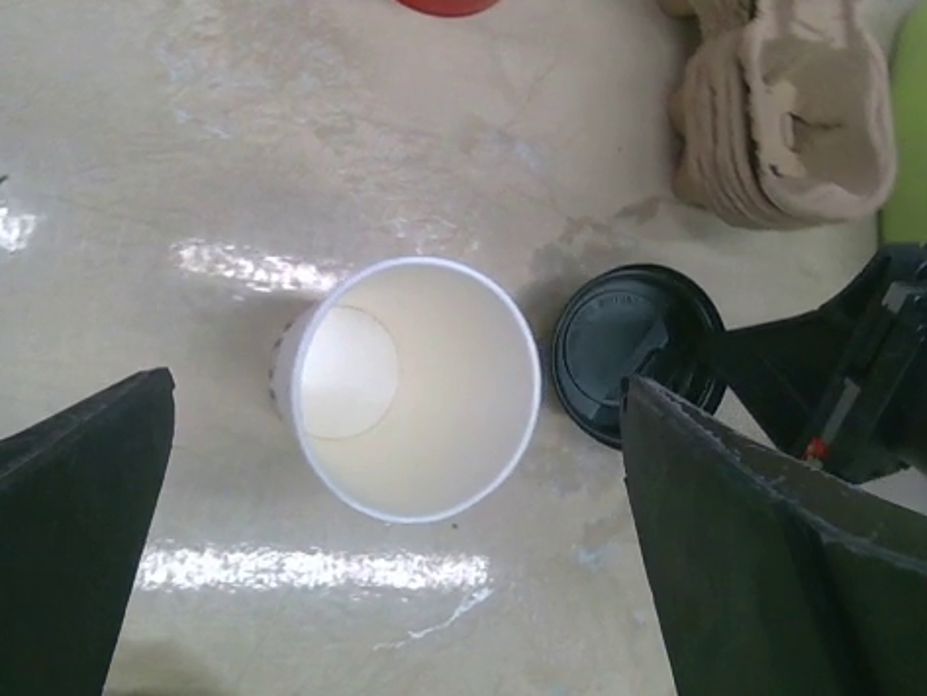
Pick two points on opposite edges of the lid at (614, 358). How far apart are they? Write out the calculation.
Real size ≈ 9.2 cm
Edges: (555, 381), (720, 319)
Size in the image = √((720 - 555)² + (381 - 319)²) = 176 px
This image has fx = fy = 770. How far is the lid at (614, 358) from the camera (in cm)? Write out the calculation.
Distance = focal length · real size / size in the image = 770 · 9.2 / 176 = 40.2 cm
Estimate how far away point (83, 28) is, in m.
0.323
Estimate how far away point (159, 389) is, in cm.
14.1
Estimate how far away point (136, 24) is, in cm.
33.2
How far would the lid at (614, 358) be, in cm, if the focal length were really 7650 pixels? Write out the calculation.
Distance = focal length · real size / size in the image = 7650 · 9.2 / 176 = 399.9 cm
